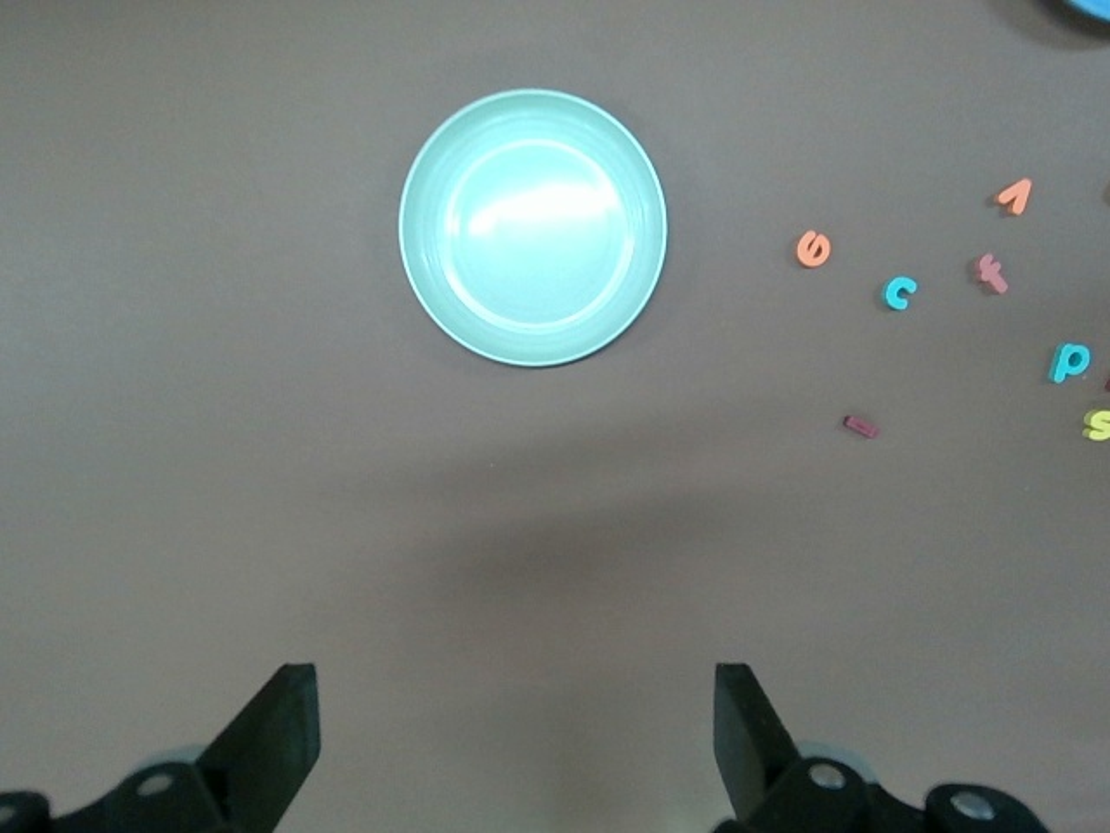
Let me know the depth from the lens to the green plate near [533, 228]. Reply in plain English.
The green plate near [533, 228] has a depth from the camera of 511 millimetres.
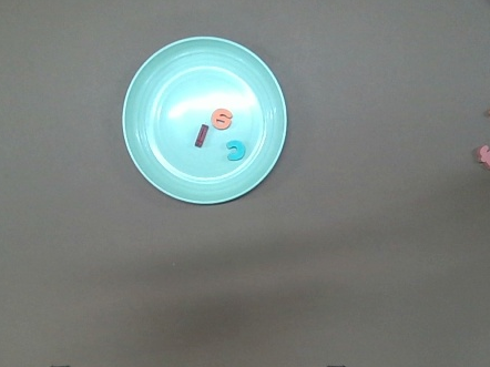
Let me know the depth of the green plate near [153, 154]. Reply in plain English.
The green plate near [153, 154] has a depth from the camera of 533 millimetres.
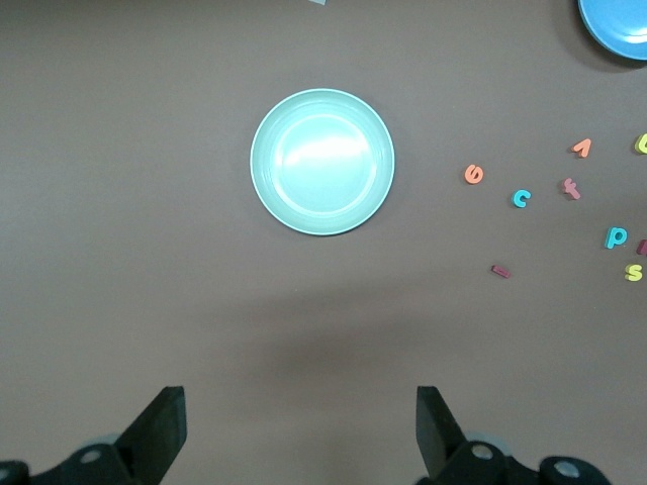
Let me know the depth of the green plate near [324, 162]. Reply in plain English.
The green plate near [324, 162] has a depth from the camera of 552 millimetres.
